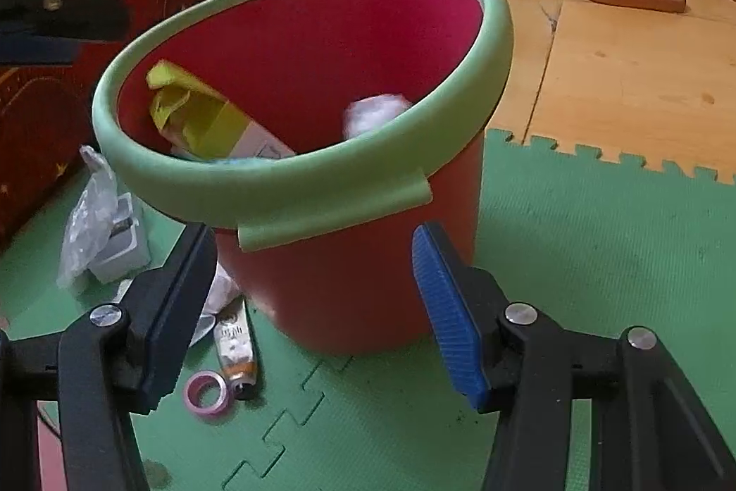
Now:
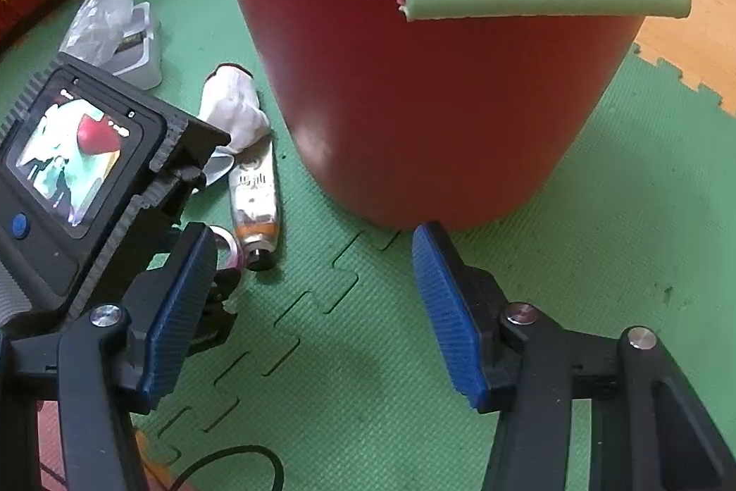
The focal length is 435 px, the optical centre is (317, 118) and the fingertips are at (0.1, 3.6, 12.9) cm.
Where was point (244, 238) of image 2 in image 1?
[230, 376]
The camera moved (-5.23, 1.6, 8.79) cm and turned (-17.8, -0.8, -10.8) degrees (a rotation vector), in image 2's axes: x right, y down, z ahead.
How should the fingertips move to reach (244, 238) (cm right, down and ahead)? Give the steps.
Match in image 1: (230, 376)
Lens distortion: too large to triangulate
Depth ≈ 29.2 cm
Right of the camera ≈ -5.1 cm
Down from the camera ≈ 8.4 cm
From the fingertips = (right, down, depth) − fingertips = (-5.1, 8.4, 29.2) − (0.1, 3.6, 12.9) = (-5.2, 4.8, 16.3) cm
Between the fingers? no
